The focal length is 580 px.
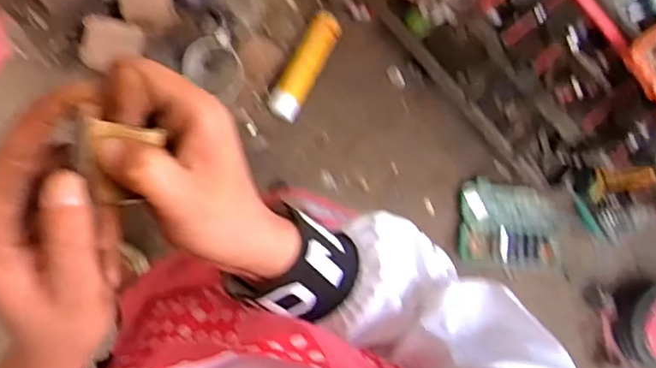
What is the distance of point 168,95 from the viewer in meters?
0.28

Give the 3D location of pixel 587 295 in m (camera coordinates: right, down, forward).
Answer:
(0.715, 0.308, 1.624)

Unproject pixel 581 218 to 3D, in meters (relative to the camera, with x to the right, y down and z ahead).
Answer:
(0.670, 0.092, 1.557)

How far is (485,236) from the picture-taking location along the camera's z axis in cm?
157.4

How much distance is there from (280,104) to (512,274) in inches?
30.72

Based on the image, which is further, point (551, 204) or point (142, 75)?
point (551, 204)

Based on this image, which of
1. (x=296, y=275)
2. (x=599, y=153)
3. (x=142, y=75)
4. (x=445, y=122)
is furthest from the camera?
(x=445, y=122)

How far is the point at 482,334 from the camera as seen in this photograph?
36.0cm

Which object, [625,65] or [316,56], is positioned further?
[316,56]

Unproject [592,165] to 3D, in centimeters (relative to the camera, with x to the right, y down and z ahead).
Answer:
(48.2, -3.4, 107.3)

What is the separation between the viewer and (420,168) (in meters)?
1.55

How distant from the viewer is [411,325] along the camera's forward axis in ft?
1.26

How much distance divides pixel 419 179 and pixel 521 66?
0.54 m

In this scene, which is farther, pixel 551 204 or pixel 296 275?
pixel 551 204

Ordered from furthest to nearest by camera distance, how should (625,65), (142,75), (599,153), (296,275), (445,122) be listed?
(445,122), (599,153), (625,65), (296,275), (142,75)

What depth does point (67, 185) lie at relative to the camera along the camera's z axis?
25.0 cm

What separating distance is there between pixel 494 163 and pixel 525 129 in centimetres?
11.9

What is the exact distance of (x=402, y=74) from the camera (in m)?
1.60

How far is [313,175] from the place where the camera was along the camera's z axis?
1536mm

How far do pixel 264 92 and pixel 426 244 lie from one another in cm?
114.5

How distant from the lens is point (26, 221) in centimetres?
25.2

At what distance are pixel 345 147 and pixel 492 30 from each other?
1.657 ft

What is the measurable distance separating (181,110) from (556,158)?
133.8cm
